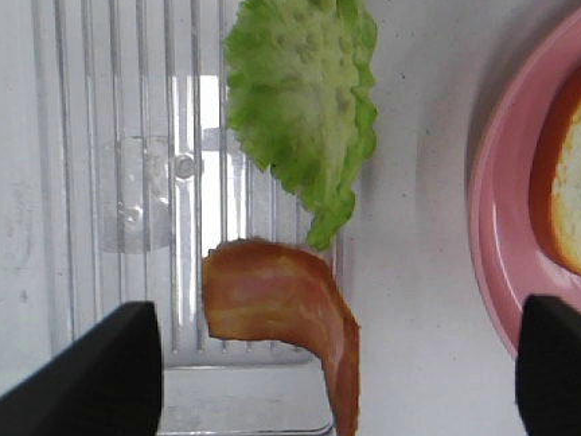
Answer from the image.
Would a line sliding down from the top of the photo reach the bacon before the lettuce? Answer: No
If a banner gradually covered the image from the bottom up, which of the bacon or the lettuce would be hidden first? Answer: The bacon
